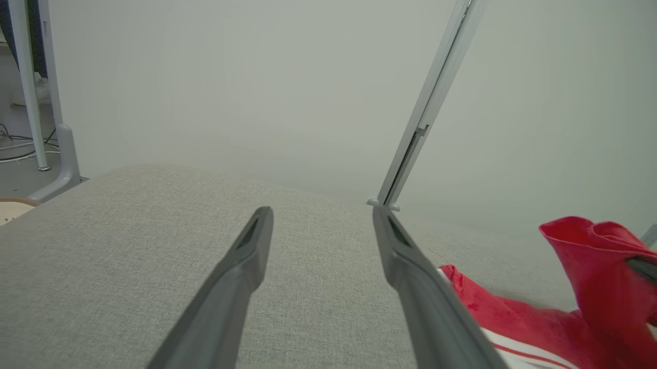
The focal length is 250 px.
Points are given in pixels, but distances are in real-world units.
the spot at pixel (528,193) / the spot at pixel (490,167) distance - 176mm
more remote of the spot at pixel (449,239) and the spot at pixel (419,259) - the spot at pixel (449,239)
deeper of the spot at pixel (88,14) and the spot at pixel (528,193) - the spot at pixel (528,193)
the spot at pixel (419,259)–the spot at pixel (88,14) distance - 926mm
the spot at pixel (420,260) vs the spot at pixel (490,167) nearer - the spot at pixel (420,260)
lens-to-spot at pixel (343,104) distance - 686mm
